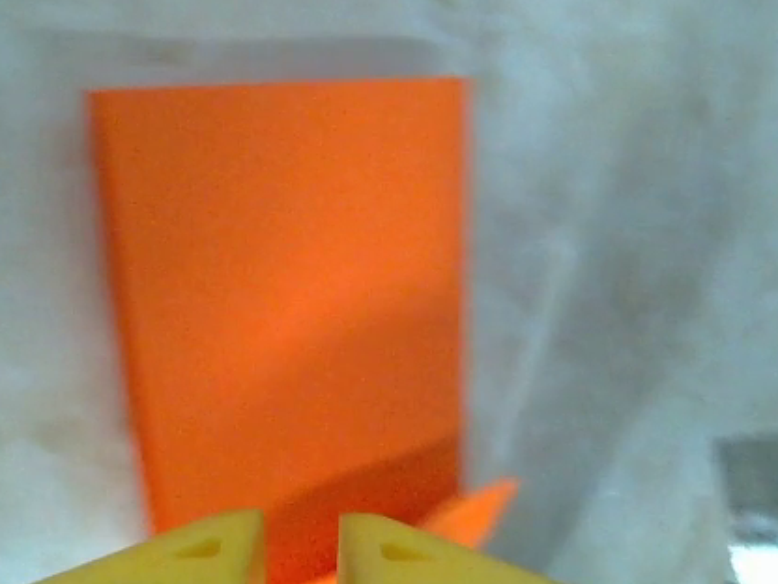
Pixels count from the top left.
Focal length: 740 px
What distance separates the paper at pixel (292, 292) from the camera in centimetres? about 16.4cm
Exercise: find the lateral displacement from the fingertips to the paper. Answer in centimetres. 0.2cm to the left
